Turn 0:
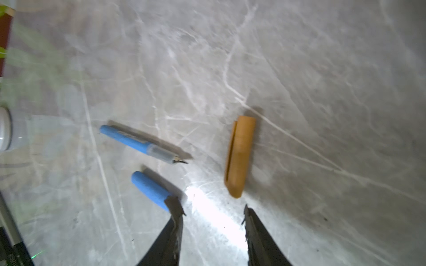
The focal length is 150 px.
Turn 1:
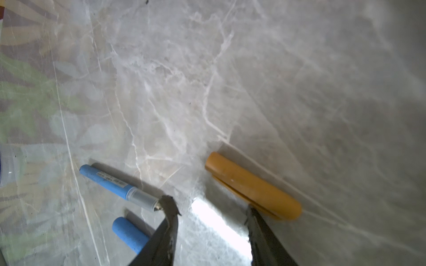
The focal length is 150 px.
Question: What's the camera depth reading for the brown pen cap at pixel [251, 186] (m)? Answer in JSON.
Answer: {"result_m": 0.090}

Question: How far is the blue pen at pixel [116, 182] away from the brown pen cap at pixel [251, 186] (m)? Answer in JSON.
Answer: {"result_m": 0.127}

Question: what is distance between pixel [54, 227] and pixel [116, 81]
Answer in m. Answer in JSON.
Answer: {"result_m": 0.216}

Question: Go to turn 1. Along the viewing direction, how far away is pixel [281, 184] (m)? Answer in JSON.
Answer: {"result_m": 0.091}

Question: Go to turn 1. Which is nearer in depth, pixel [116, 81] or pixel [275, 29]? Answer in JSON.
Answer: {"result": "pixel [275, 29]"}

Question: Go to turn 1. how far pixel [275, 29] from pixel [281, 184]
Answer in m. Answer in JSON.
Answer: {"result_m": 0.089}

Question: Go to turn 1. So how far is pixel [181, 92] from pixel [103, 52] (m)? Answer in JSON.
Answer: {"result_m": 0.113}

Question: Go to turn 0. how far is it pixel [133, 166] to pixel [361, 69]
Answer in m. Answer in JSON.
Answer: {"result_m": 0.208}

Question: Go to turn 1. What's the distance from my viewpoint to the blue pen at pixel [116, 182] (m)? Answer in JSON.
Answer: {"result_m": 0.141}

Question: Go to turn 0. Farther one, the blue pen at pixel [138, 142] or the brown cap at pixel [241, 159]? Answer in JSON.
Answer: {"result": "blue pen"}

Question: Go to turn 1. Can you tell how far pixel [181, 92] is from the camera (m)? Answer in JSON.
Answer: {"result_m": 0.120}

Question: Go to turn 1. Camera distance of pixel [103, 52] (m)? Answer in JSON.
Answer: {"result_m": 0.160}

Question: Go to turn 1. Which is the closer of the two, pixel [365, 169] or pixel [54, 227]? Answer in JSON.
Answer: {"result": "pixel [365, 169]"}

